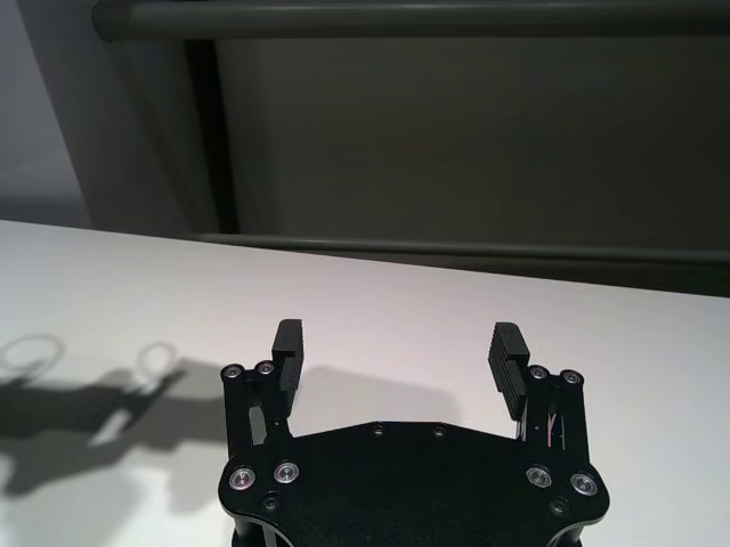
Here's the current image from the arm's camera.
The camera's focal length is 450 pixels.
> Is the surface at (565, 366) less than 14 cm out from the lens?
Nope
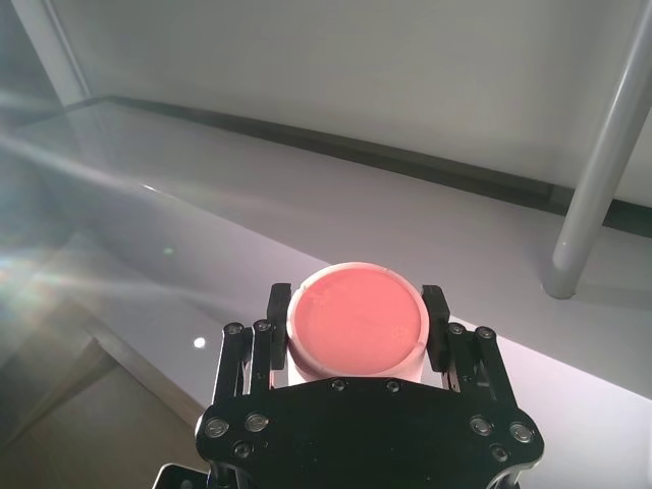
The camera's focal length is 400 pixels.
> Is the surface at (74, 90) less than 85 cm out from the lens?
Nope
